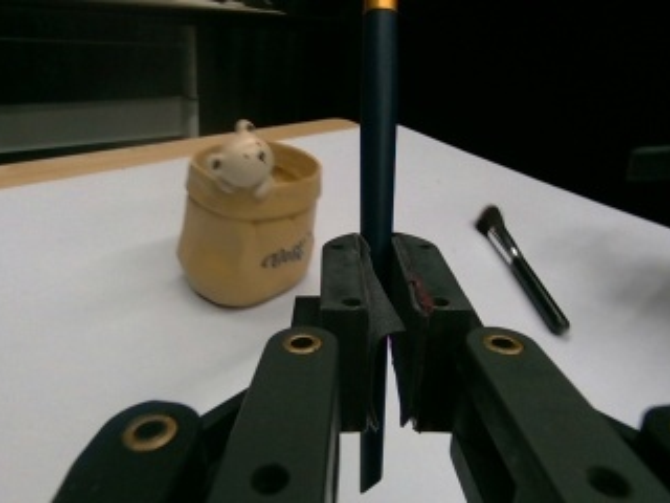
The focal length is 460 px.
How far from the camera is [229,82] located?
70.70 inches

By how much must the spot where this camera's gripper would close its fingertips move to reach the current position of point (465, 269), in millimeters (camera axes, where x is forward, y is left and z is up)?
(231, -90, -6)

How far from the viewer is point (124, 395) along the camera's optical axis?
0.21 metres

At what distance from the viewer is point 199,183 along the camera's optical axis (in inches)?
9.43

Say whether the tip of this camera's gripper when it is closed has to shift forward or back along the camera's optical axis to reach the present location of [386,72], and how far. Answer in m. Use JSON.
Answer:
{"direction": "back", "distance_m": 0.024}

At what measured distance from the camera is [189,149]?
0.51 meters

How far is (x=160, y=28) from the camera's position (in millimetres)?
1579

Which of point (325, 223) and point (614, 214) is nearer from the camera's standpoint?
point (325, 223)

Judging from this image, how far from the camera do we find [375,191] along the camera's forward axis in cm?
9.7

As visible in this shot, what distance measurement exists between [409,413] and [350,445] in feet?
0.43

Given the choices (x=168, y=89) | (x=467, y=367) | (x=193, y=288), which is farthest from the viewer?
(x=168, y=89)

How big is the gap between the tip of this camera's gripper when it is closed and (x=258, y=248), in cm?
14.5

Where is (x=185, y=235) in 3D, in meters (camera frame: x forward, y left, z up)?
(0.264, 0.087, 0.009)

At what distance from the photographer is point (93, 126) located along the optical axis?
5.222 feet

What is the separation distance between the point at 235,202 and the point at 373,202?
149 millimetres

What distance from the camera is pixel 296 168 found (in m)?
0.29

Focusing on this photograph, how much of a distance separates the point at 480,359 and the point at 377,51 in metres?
0.06

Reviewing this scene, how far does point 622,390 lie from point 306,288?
19.4cm

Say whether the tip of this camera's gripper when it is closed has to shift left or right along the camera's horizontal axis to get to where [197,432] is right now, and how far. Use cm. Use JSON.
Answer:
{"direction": "left", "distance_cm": 2.6}

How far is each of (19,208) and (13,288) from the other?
10.2 cm

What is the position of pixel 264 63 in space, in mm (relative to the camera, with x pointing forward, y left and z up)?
(1859, 289, 768)

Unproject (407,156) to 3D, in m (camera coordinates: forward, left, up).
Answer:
(0.548, -0.087, 0.115)

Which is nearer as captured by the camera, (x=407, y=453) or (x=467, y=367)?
(x=467, y=367)

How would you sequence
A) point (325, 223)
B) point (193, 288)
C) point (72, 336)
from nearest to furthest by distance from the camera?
point (72, 336) → point (193, 288) → point (325, 223)

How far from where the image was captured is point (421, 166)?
522mm

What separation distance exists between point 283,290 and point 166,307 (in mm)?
70

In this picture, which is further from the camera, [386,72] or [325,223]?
[325,223]
